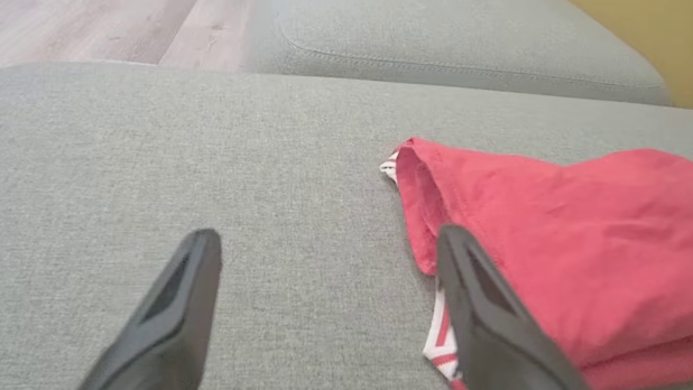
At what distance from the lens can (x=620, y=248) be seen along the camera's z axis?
25.1 centimetres

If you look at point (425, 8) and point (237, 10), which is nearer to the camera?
point (425, 8)

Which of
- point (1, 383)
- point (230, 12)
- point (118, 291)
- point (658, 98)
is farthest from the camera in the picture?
point (230, 12)

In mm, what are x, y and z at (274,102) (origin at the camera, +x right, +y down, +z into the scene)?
(-57, -74, 425)

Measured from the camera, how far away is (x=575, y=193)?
281 millimetres

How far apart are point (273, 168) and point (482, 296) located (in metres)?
0.26

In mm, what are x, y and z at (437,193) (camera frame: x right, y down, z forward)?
(48, -1, 290)

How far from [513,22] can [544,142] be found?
1.299ft

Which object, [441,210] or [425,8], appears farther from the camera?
[425,8]

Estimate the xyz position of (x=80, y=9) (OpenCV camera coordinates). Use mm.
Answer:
(-788, -550, 1537)

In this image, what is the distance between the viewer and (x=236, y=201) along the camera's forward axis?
30.7cm

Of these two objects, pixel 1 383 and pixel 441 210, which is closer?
pixel 1 383

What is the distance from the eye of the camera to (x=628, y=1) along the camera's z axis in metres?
0.89

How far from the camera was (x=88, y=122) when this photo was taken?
0.37 metres

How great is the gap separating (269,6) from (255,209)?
0.56m

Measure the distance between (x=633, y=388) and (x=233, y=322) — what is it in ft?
0.56

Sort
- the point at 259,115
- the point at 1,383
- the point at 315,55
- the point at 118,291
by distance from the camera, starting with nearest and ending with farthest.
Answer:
the point at 1,383
the point at 118,291
the point at 259,115
the point at 315,55

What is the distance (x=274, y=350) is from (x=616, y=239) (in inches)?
6.43

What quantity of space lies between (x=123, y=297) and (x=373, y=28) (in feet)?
1.72

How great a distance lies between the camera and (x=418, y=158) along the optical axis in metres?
0.30

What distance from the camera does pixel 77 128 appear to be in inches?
14.19

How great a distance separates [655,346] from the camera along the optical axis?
242 mm

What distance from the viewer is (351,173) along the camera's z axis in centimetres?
34.2
